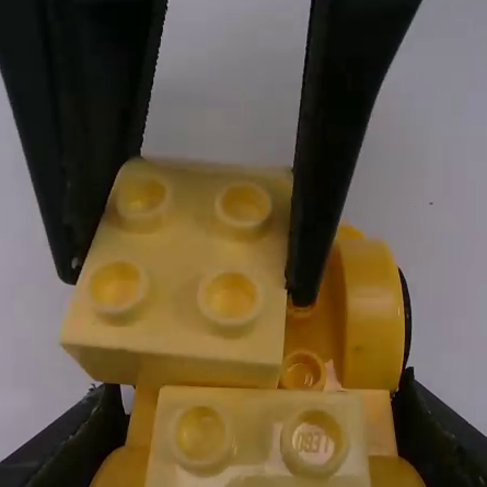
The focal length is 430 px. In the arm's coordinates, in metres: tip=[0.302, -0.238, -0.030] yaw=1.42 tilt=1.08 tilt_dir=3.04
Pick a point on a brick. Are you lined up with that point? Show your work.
Brick: at (187, 271)
Spot straight below the gripper: (252, 407)
Gap right in the image ≈ -0.007 m
Gap up in the image ≈ 0.010 m
Image right, in the arm's axes = (cos(yaw), sin(yaw)) = (cos(1.42), sin(1.42)) = (0.150, 0.989)
Image up, in the arm's axes = (-sin(yaw), cos(yaw)) = (-0.989, 0.150)
Move = gap right × image right + gap up × image up = -0.007 × (0.150, 0.989) + 0.010 × (-0.989, 0.150) = (-0.011, -0.005) m
Target = tip + move = (0.302, -0.238) + (-0.011, -0.005) = (0.291, -0.243) m
Distance to move = √((-0.011)² + (-0.005)²) = 0.012 m
Lined up (within 0.02 m)? 0.012 < 0.02, so yes
